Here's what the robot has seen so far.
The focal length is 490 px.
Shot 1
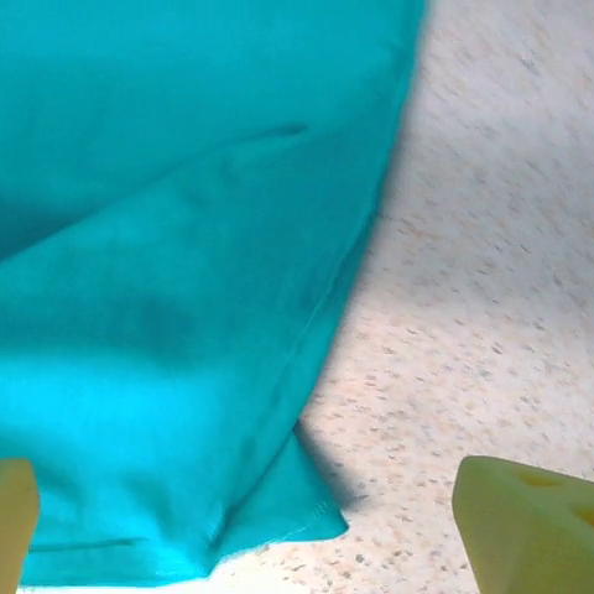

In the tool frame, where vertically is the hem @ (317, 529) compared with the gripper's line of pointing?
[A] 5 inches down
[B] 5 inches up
[A]
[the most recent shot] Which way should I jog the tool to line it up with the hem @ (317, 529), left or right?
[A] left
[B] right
[B]
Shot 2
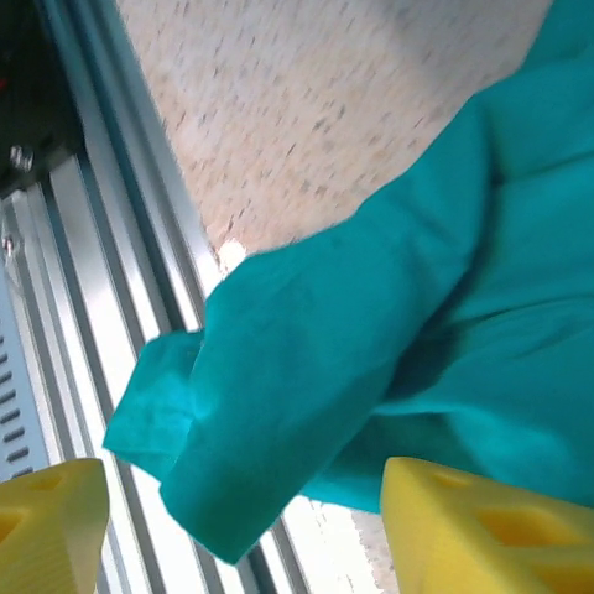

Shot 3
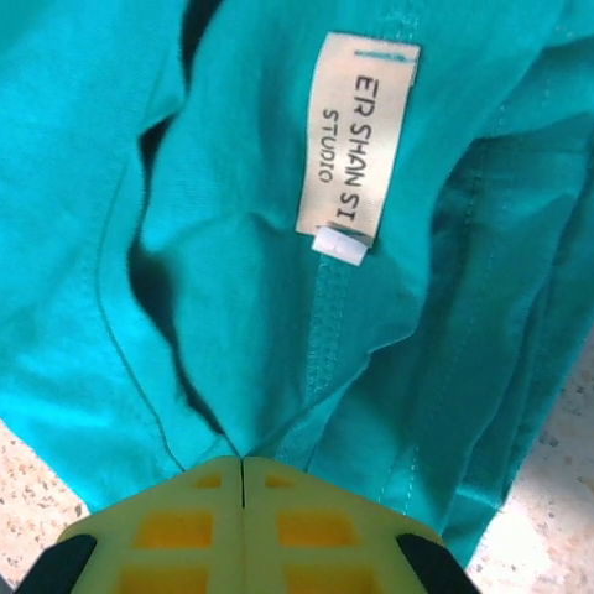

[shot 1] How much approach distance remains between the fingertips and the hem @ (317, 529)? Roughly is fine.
4 inches.
